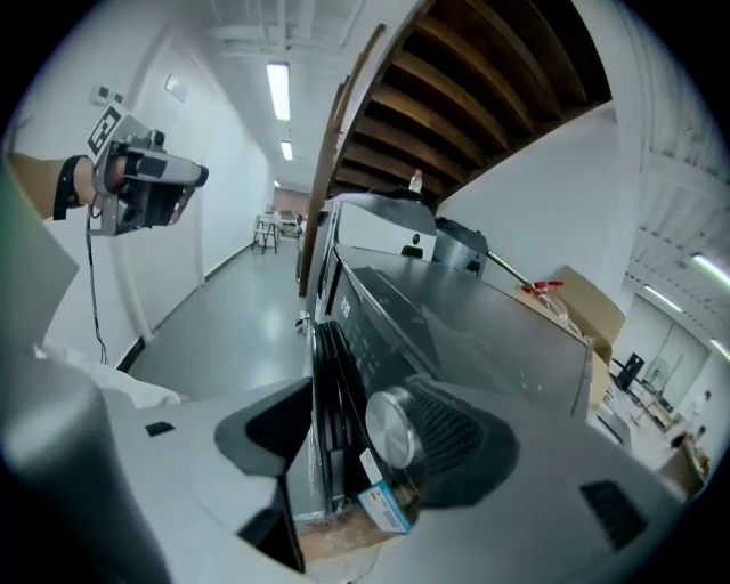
How do the spot at (269, 311) and the spot at (370, 151) compare, which is closer to the camera? Reply in plain English.
Answer: The nearer one is the spot at (370, 151).
How do the spot at (319, 276) and the spot at (241, 309) compare, which is closer to the camera? Reply in plain English.
Answer: The nearer one is the spot at (319, 276).
How do the spot at (440, 246) and the spot at (391, 216) compare, which is closer to the camera? Reply in plain English.
Answer: The nearer one is the spot at (391, 216).
From the camera, how far is the spot at (332, 151) (centimeters)? Reply in plain English.
Answer: It's about 131.2 cm away.
What's the straight distance from the spot at (319, 276) over to the spot at (241, 309) (centimeters)? Reply in plain English.
Answer: roughly 113.9 cm
The spot at (370, 151) and the spot at (332, 151): distance (centimeters)? Reply in plain English.
Answer: Roughly 38.8 cm in a straight line.
